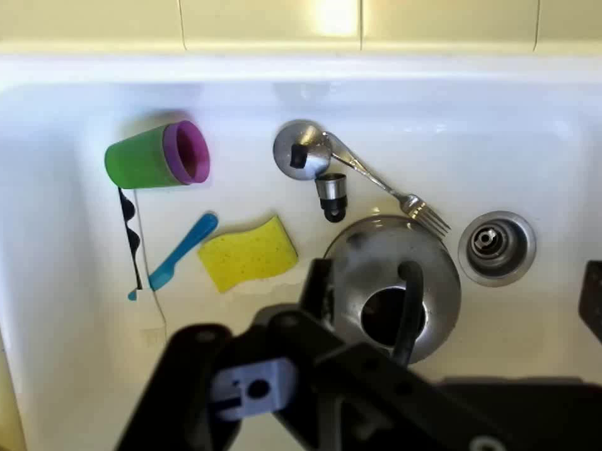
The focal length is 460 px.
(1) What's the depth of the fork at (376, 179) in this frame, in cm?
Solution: About 60.7 cm from the camera.
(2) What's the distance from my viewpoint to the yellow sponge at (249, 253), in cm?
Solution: 61.1 cm or so.
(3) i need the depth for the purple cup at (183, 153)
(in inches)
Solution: Roughly 21.8 in.
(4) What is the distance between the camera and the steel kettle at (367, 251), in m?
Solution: The steel kettle at (367, 251) sits about 0.562 m away.
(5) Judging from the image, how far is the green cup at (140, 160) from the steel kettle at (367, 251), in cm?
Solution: That's roughly 28.0 cm.
